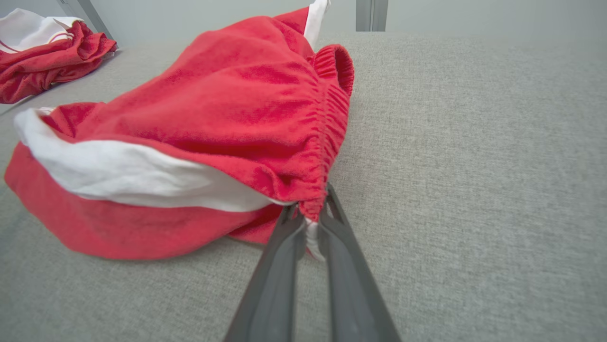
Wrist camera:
does the spot at x=510, y=167 exceed 0.07 metres in distance from the camera
Reply YES or NO.
YES
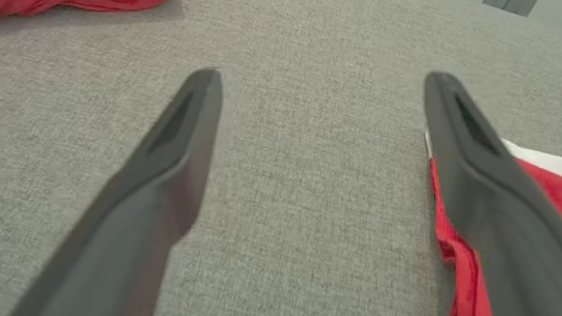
does the spot at x=231, y=284 exceed 0.11 metres in distance from the camera
Reply YES or NO.
YES
